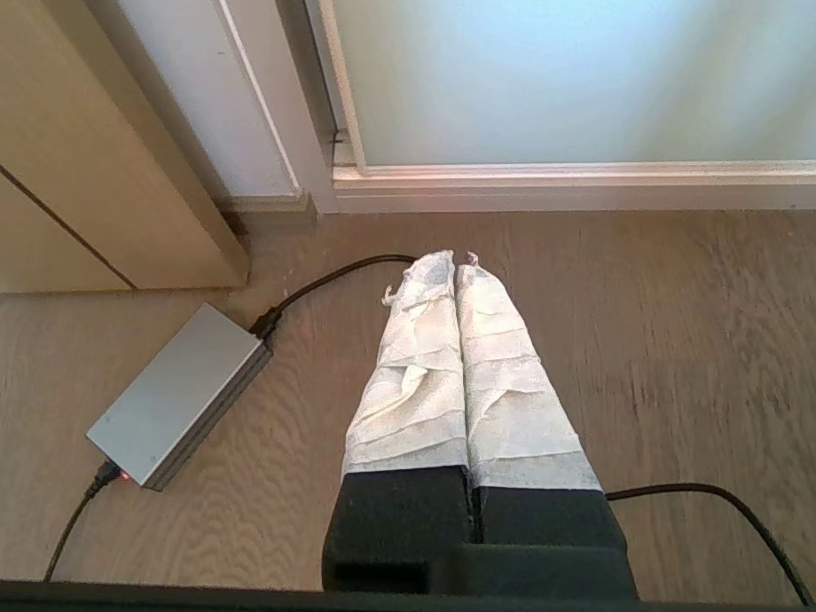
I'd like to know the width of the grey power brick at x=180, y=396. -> About 4.6 inches
